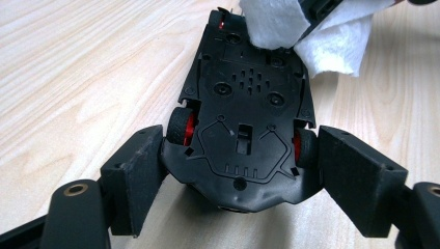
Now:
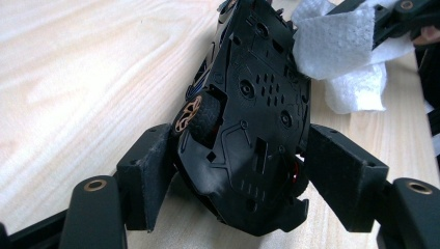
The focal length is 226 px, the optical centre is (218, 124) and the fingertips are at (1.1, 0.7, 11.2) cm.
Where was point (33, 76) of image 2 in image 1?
[79, 100]
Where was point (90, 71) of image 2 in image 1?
[121, 88]
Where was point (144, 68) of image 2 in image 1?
[165, 79]
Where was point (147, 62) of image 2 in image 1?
[168, 73]
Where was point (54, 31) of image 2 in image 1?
[90, 61]
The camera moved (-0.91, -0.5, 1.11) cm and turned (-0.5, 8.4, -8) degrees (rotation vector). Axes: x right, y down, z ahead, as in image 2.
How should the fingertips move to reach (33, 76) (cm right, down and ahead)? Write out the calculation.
Same point in image 1: (79, 100)
Lens distortion: small
With the camera's turn undone = (79, 100) rotated by (0.5, -8.4, 8) degrees = (34, 72)
Parallax in y = 72 − 76 = -4 px, too small to triangulate
Estimated depth ≈ 11.8 cm
Right of the camera = (x − centre x) × depth ÷ focal length = (33 − 218) × 11.8 ÷ 226 = -9.7 cm
Down from the camera = (y − centre y) × depth ÷ focal length = (76 − 124) × 11.8 ÷ 226 = -2.5 cm
From the fingertips = (right, down, depth) − fingertips = (-9.7, -2.5, 11.8) − (1.1, 0.7, 11.2) = (-10.8, -3.2, 0.6) cm
Would closing now pinch that exact spot? no
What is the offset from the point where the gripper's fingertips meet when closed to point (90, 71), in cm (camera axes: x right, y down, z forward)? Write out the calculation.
Same point in image 1: (121, 88)
Lens distortion: small
With the camera's turn undone = (121, 88) rotated by (0.5, -8.4, 8) degrees = (86, 66)
Parallax in y = 66 − 71 = -5 px, too small to triangulate
Estimated depth ≈ 13.0 cm
Right of the camera = (x − centre x) × depth ÷ focal length = (90 − 218) × 13.0 ÷ 226 = -7.4 cm
Down from the camera = (y − centre y) × depth ÷ focal length = (71 − 124) × 13.0 ÷ 226 = -3.0 cm
From the fingertips = (right, down, depth) − fingertips = (-7.4, -3.0, 13.0) − (1.1, 0.7, 11.2) = (-8.5, -3.7, 1.8) cm
Would closing now pinch that exact spot? no
